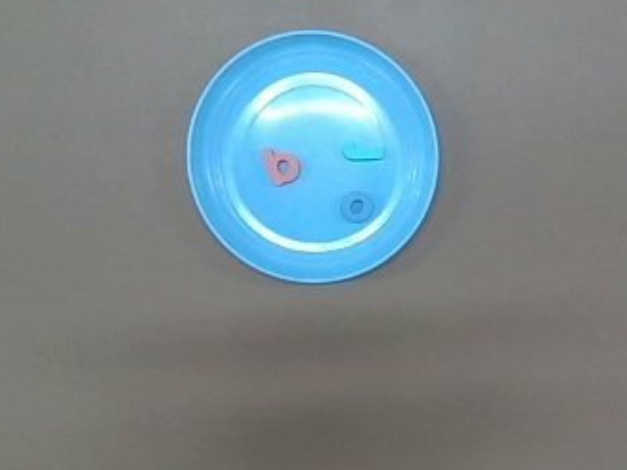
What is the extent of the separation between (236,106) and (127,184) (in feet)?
0.363

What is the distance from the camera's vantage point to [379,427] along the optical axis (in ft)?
2.068

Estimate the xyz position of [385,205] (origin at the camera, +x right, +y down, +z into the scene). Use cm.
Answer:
(5.9, -2.4, 60.4)

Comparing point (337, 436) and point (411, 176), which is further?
point (337, 436)

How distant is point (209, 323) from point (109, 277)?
0.090 metres

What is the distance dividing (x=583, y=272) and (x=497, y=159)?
0.121m

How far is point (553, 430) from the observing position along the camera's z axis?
2.043 feet

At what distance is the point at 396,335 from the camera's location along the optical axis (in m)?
0.621

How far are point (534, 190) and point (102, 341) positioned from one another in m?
0.382

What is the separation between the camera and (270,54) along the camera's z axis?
0.590 meters

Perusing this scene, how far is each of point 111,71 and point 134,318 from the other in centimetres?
20.1

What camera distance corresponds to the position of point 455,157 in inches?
23.75

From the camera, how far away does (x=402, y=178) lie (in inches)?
23.57

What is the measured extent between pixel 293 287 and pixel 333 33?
207 millimetres

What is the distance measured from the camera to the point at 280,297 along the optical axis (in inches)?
24.54

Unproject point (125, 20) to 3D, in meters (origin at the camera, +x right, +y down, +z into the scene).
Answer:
(-0.148, -0.170, 0.605)

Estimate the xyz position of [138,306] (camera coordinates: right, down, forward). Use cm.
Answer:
(-14.4, 6.0, 63.0)

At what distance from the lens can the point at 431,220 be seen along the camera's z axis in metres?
0.610

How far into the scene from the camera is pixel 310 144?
1.981ft
